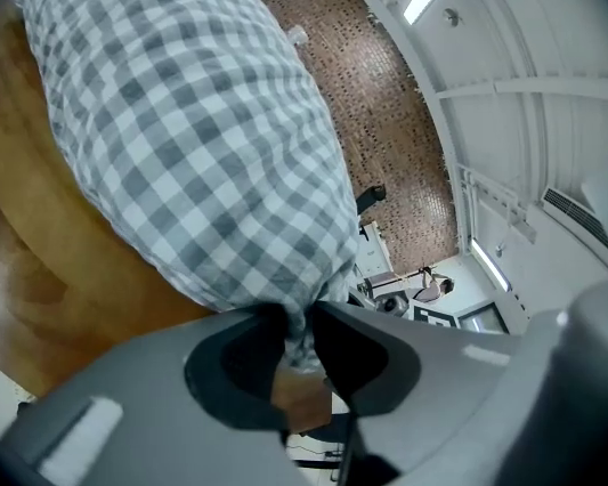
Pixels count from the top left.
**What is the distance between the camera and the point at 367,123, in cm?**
Approximately 232.7 cm

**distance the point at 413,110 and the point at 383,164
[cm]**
Approximately 109.0 cm

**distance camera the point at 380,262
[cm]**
Approximately 347.0 cm

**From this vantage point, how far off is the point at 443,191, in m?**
Approximately 2.830 m

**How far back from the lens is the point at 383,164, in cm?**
Approximately 270.4 cm

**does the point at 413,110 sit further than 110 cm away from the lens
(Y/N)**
Y

